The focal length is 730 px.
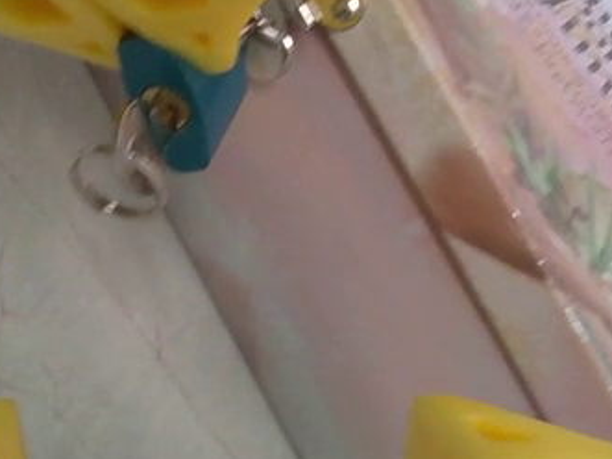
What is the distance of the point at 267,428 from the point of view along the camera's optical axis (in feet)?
0.622

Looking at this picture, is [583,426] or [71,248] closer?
[583,426]

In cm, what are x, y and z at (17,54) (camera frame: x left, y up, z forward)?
(7.1, 4.3, 16.8)

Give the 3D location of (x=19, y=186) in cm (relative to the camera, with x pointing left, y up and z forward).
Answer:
(6.5, 1.0, 15.8)

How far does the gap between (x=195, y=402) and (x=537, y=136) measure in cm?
9.7

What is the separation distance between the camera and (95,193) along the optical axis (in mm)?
173

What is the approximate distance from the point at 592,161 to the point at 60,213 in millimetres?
118

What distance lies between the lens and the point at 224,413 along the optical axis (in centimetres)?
18.1

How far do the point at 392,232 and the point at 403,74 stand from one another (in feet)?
0.103

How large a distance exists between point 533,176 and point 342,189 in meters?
0.035

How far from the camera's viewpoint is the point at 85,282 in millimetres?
164

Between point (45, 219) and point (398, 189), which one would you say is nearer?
point (398, 189)

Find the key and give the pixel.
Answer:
(141, 137)

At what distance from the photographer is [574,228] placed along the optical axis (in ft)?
0.481

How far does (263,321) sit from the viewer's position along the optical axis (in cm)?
18.0

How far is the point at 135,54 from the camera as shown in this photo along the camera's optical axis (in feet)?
0.336

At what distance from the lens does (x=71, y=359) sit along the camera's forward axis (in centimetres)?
15.6

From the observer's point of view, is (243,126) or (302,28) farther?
(243,126)
